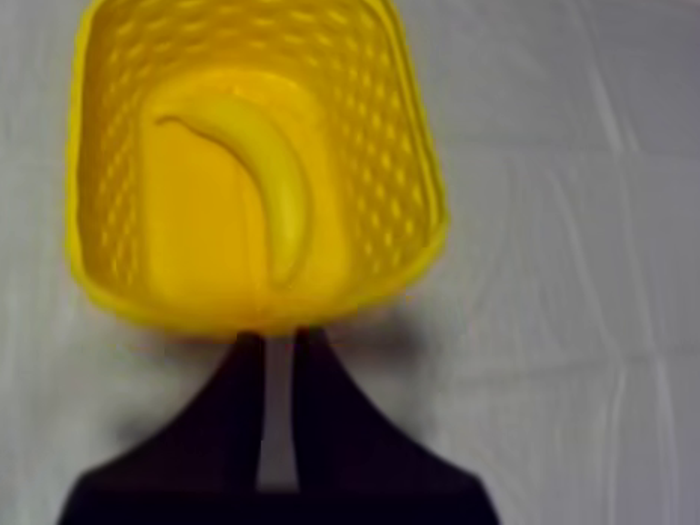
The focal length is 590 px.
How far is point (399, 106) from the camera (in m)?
0.320
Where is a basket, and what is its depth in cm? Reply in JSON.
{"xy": [269, 30], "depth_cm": 37.0}
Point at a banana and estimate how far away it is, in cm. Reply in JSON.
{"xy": [224, 118], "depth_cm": 38.9}
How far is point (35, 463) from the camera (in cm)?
30.9
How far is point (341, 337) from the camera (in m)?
0.360
